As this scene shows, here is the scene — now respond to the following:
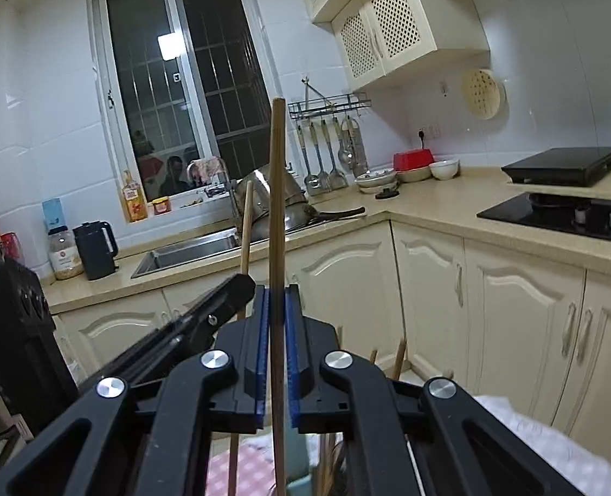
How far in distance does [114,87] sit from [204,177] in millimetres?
766

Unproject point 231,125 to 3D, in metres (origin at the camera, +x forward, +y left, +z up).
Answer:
(1.631, 0.383, 0.633)

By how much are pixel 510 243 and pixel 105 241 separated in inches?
54.55

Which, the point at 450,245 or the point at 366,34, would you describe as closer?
the point at 450,245

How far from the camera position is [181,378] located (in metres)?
0.070

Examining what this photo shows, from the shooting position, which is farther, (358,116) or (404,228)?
(358,116)

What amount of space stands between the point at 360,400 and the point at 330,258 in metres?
1.142

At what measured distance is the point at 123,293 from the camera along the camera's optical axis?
3.322 ft

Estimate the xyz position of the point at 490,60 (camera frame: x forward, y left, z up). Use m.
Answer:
(1.061, -0.785, 0.735)

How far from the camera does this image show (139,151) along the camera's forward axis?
1.520 meters

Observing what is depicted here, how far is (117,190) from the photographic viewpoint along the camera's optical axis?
1.443 m

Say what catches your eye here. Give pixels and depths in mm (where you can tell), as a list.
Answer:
- black hob (600, 219)
- upright wooden chopstick (277, 202): 142 mm
- pale green utensil (299, 495): 242 mm

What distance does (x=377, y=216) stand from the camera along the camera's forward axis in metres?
1.221

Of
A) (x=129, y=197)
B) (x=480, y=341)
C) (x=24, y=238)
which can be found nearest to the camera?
(x=480, y=341)

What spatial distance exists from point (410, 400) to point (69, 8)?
6.874 feet

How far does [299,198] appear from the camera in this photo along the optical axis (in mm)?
1359

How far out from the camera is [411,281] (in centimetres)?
122.3

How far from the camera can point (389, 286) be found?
1.306 meters
